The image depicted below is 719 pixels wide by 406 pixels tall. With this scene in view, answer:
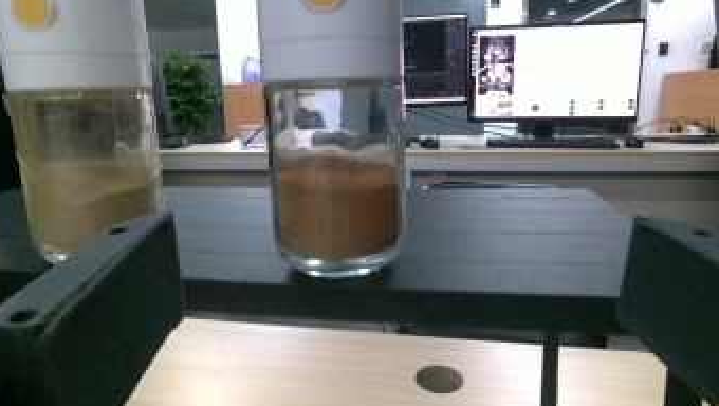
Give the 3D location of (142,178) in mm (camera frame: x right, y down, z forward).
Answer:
(-101, -11, 214)

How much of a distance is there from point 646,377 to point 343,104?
0.48 meters

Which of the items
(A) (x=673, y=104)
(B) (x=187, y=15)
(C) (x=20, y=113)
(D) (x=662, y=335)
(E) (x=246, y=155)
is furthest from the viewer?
(B) (x=187, y=15)

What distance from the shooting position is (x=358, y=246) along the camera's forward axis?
0.610 feet

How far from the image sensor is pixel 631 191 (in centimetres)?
146.2

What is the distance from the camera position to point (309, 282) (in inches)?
7.63

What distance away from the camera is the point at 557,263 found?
0.671ft

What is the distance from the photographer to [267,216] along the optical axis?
29.9 cm

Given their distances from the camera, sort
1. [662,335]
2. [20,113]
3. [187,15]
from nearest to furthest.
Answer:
1. [662,335]
2. [20,113]
3. [187,15]

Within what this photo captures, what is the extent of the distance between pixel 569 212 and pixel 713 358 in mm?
226

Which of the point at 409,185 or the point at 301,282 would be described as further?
the point at 409,185

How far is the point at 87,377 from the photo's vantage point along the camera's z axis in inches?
2.53

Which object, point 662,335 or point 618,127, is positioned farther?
point 618,127

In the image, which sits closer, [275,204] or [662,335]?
[662,335]

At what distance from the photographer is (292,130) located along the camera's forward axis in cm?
17.7

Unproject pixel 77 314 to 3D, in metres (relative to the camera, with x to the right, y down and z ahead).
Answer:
(-0.039, 0.015, 0.062)

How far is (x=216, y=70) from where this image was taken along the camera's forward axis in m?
4.85

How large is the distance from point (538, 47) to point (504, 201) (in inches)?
61.31

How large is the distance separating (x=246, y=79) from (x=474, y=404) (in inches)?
182.13

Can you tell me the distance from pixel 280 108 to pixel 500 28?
1709mm

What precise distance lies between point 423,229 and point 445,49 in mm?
1673

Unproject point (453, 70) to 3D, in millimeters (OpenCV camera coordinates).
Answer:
(371, -522, 1808)

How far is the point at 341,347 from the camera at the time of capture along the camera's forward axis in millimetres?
548
